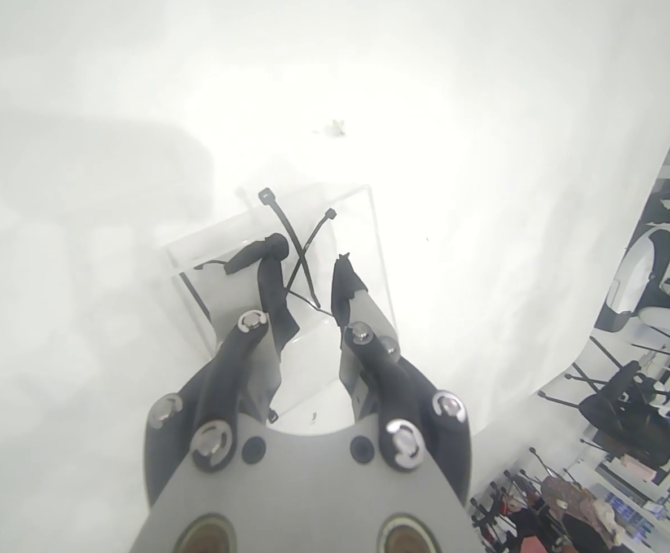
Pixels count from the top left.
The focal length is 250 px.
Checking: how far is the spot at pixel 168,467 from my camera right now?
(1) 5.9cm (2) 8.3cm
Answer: (1) 5.9cm
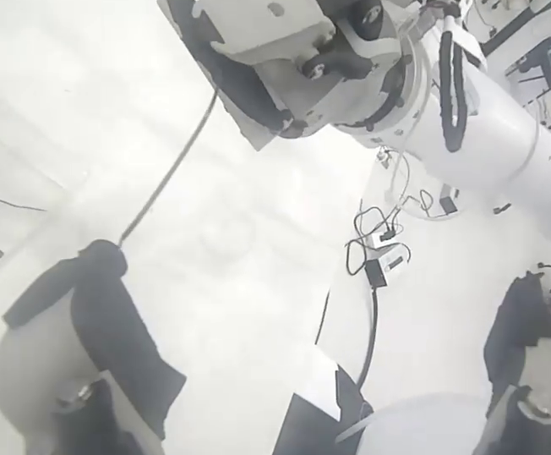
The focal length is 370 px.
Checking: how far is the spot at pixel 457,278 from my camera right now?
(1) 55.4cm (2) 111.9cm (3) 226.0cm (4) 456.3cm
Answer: (3) 226.0cm
